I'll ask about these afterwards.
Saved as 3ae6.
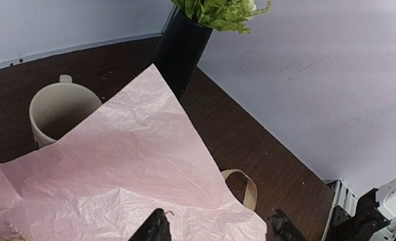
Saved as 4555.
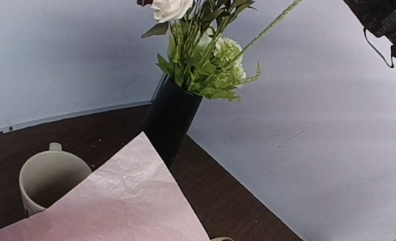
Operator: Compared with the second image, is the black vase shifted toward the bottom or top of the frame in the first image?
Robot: top
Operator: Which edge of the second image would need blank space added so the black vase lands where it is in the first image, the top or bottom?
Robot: bottom
